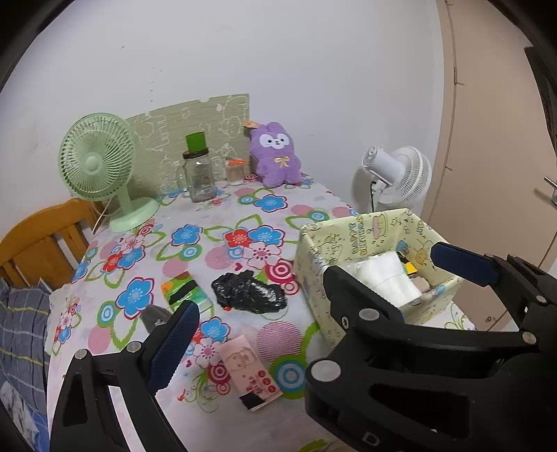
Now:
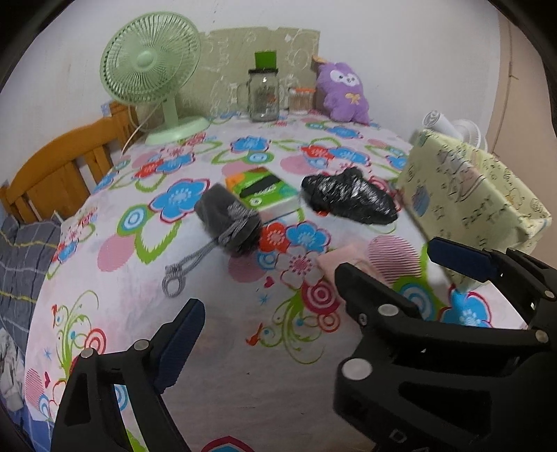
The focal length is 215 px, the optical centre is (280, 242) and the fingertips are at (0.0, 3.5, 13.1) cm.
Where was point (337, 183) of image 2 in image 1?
[233, 287]
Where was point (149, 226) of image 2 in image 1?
[118, 321]
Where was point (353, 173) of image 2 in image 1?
[245, 277]
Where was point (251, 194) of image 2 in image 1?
[175, 301]
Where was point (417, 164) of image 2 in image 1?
[300, 258]
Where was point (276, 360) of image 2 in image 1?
[192, 410]
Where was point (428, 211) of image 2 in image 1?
[315, 294]
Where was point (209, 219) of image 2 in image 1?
[148, 327]
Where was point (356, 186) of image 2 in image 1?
[248, 287]
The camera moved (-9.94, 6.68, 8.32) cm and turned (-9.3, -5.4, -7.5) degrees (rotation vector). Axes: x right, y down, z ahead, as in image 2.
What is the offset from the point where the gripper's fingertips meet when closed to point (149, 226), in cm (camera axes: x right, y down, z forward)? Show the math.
Match in image 1: (118, 321)
Lens distortion: too large to triangulate
Estimated depth ≈ 21.1 cm
Right of the camera ≈ -14.9 cm
Down from the camera ≈ -1.9 cm
From the fingertips = (right, down, depth) − fingertips = (-14.9, -1.9, 21.1) − (0.0, 3.5, 13.1) = (-14.9, -5.4, 8.0) cm
Between the fingers? no
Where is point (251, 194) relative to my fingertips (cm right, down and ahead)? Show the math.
Match in image 1: (175, 301)
Lens distortion: too large to triangulate
Estimated depth ≈ 20.8 cm
Right of the camera ≈ -2.9 cm
Down from the camera ≈ -4.8 cm
From the fingertips = (right, down, depth) − fingertips = (-2.9, -4.8, 20.8) − (0.0, 3.5, 13.1) = (-2.9, -8.3, 7.7) cm
Between the fingers? no
